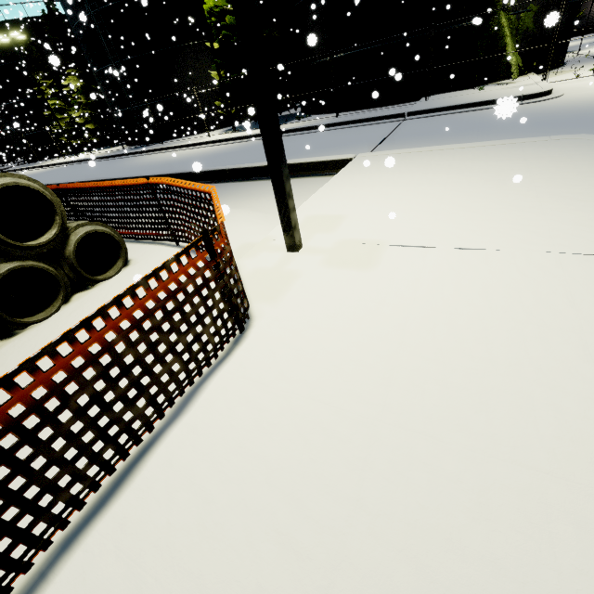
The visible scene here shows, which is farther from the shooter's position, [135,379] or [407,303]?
[407,303]

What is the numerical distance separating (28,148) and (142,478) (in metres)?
51.2

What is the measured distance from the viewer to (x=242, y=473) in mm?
1893

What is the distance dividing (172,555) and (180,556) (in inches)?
2.0

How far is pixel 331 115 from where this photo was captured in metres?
19.3

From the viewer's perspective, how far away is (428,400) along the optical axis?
81.1 inches

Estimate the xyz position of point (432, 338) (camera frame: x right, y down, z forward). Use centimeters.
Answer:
(114, 35, 251)

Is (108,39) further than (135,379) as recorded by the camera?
Yes

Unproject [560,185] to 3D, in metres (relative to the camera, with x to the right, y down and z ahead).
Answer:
(3.95, -1.68, 4.46)

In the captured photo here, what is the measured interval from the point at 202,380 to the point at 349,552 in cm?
164

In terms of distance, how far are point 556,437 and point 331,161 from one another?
329 inches

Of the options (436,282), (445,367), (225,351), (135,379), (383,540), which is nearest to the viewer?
(383,540)

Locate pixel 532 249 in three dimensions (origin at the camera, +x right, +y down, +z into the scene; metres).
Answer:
(2.58, -0.52, 3.26)

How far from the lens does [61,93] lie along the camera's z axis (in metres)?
32.2

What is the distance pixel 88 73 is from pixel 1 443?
4315cm

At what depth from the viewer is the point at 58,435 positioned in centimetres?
165

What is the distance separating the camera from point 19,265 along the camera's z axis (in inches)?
156

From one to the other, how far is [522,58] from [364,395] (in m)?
22.9

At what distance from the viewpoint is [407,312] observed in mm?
2816

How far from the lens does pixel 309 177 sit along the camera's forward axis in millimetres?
9188

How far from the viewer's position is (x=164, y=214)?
531 cm

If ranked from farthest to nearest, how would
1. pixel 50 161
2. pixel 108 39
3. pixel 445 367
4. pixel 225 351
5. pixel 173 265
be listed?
pixel 50 161, pixel 108 39, pixel 173 265, pixel 225 351, pixel 445 367

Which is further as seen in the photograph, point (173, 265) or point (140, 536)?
point (173, 265)
